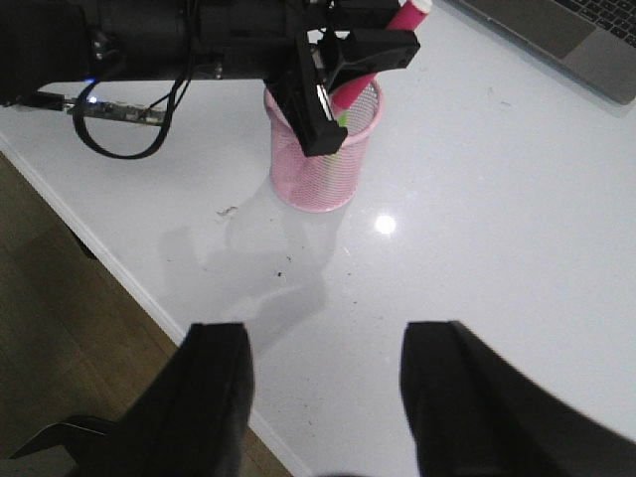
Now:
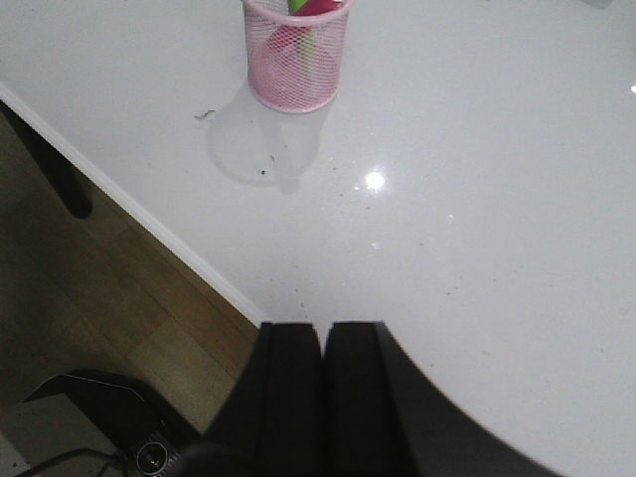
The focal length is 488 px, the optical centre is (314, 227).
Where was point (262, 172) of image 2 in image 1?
[278, 271]
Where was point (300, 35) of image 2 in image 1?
hidden
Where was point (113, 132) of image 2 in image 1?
[136, 223]
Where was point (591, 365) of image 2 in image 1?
out of view
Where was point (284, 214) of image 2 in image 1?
[297, 317]
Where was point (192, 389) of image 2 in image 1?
hidden
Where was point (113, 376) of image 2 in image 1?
[112, 424]
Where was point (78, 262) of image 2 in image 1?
[87, 304]
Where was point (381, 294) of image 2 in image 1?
[389, 411]
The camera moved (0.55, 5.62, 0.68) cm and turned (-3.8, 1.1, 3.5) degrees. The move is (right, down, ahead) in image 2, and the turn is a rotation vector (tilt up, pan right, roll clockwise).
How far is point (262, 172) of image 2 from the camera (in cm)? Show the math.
In image 1: (278, 271)
Lens distortion: small
Corrected for the turn = (278, 271) rotated by (3.8, -1.1, -3.5) degrees = (270, 241)
Disparity in y = 241 - 172 = 69 px
Pixels from centre = 241 - 227 = 14 px
Depth = (focal length * move down - pixels from centre * move ahead) / disparity = (488 * 5.62 - 14 * 0.68) / 69 = (2742.56 - 9.52) / 69 = 2733.04 / 69 = 39.6 cm
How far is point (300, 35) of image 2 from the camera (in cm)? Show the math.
In image 1: hidden, so can't triangulate
Estimated depth ~ 34.6 cm
